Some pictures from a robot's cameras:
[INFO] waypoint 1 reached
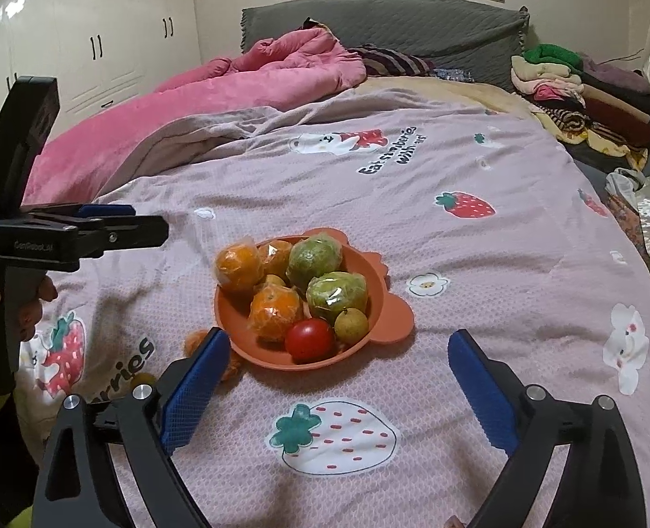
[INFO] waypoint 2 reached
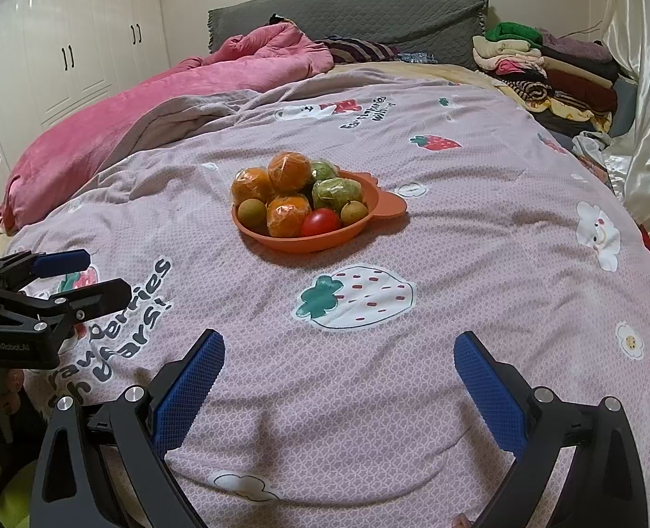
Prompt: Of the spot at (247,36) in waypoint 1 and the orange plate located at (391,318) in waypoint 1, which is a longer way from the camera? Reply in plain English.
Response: The spot at (247,36) in waypoint 1.

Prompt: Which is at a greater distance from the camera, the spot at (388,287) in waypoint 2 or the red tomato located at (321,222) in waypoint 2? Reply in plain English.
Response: The red tomato located at (321,222) in waypoint 2 is further away.

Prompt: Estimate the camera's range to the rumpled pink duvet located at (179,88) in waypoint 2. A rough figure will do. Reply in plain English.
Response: The camera is 508 mm from the rumpled pink duvet located at (179,88) in waypoint 2.

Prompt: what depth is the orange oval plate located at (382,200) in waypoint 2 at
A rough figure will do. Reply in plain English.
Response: Looks like 236 mm.

